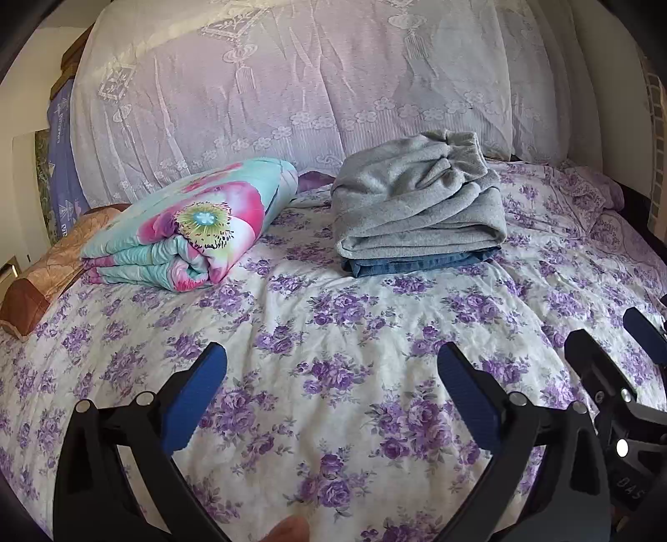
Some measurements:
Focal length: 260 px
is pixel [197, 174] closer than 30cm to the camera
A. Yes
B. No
B. No
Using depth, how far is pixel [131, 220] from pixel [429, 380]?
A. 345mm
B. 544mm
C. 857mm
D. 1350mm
B. 544mm
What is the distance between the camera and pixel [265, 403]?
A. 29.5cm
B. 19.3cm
B. 19.3cm
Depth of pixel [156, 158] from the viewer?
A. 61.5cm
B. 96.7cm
A. 61.5cm
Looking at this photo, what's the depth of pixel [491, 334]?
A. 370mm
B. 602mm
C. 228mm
C. 228mm
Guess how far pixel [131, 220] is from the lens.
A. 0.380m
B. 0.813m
A. 0.380m
